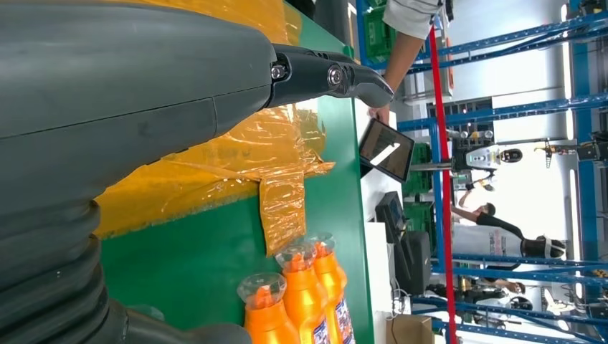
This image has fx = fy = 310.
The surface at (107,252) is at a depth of 263 millimeters.
